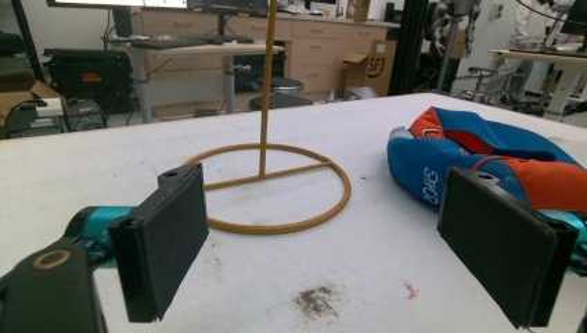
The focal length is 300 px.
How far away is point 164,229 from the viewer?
0.233 feet

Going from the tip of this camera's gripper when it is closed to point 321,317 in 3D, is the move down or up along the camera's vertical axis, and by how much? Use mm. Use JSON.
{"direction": "down", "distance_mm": 68}

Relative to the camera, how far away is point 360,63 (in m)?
3.108

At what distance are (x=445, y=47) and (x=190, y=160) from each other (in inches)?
156.77

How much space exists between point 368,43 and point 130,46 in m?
2.766

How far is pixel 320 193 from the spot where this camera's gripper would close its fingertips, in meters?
0.152

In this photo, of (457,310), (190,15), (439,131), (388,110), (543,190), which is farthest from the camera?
(190,15)

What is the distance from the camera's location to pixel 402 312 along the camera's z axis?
0.152 metres

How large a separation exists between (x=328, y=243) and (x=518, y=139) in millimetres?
253

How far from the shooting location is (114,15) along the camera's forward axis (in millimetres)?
1405

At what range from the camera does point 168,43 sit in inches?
53.28

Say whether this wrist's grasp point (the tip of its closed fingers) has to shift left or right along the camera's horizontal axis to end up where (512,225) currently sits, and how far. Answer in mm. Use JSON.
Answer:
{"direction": "right", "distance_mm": 42}

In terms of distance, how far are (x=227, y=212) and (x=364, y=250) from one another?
0.338 ft

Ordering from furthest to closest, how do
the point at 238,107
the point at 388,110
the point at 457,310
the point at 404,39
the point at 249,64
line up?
the point at 238,107 → the point at 249,64 → the point at 404,39 → the point at 388,110 → the point at 457,310

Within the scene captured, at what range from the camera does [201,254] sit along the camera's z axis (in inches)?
7.17

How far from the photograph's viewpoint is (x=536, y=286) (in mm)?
64

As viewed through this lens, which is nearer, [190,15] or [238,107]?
[190,15]

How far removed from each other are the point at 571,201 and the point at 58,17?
10.573ft

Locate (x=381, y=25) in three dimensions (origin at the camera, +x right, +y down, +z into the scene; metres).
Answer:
(1.013, -1.584, 3.382)

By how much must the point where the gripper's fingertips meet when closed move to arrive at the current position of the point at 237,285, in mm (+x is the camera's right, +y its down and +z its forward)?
(-40, 58, 50)

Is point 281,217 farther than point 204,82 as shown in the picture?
No

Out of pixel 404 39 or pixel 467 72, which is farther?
pixel 467 72

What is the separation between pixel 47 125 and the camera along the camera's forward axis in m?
1.169

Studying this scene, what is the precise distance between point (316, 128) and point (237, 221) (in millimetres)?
266

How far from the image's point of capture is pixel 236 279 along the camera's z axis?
16.6cm

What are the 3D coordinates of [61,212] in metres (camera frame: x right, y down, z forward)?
(-0.165, 0.034, 0.213)

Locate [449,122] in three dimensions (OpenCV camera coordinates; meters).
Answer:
(0.171, -0.047, 0.325)
